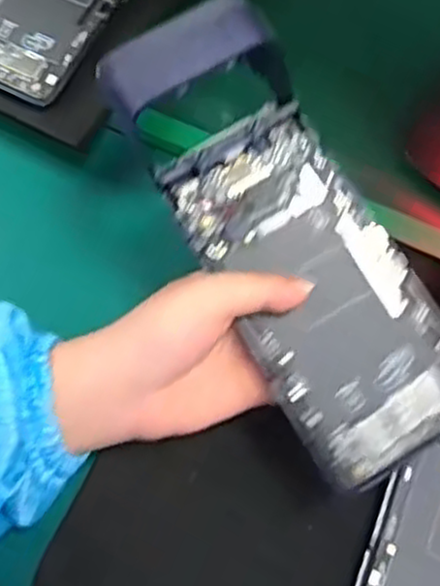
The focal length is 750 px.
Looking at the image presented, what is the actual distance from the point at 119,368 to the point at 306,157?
0.432ft

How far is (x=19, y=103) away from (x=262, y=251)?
0.185 meters

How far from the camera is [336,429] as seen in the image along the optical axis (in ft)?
1.119

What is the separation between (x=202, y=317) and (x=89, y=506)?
0.126 metres

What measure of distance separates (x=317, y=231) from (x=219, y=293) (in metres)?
0.059

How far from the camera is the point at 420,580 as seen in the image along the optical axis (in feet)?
1.207

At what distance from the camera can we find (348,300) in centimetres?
35.0

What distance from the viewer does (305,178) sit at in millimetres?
353

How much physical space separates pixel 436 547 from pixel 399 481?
32 mm

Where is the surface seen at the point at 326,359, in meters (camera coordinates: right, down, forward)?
(0.048, 0.029, 0.345)

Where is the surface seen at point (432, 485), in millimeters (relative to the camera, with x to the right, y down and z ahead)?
(103, 92, 380)

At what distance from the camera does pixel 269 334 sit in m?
0.343

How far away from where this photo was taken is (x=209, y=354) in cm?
35.0

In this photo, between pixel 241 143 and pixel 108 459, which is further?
pixel 108 459

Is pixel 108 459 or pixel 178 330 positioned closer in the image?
pixel 178 330

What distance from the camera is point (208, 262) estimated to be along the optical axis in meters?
0.350

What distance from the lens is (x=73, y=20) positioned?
1.431 feet

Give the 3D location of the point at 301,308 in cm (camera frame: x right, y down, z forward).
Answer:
(3.7, 0.6, 34.6)

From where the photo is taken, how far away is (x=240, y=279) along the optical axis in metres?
0.330

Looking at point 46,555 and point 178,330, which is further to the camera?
point 46,555
